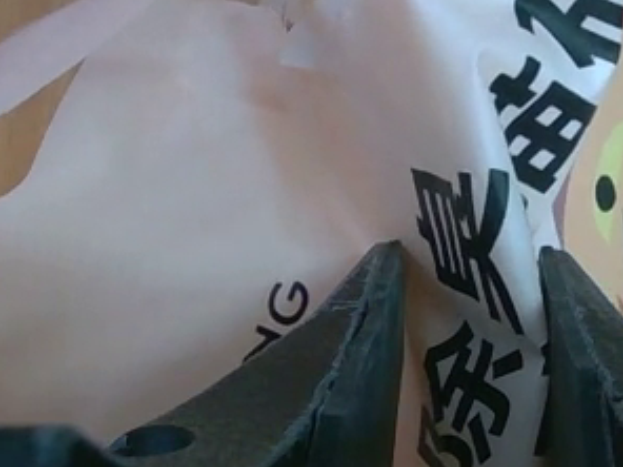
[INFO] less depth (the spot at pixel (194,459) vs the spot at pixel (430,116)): spot at pixel (194,459)
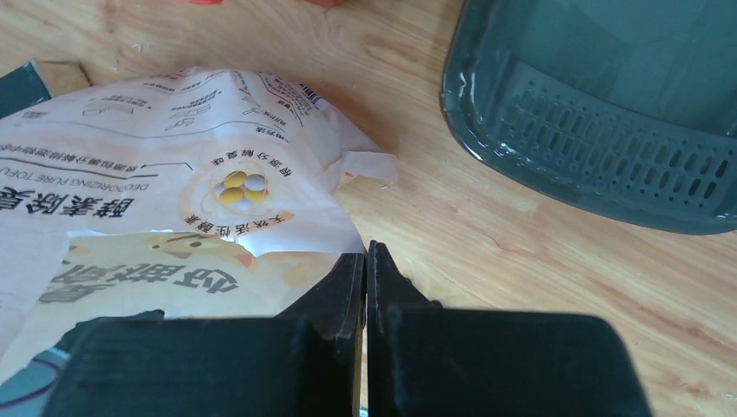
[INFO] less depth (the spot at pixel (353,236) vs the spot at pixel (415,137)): spot at pixel (353,236)
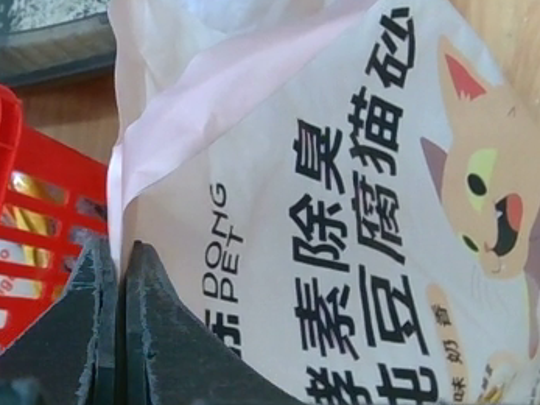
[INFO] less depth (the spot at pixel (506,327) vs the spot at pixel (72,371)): spot at pixel (72,371)
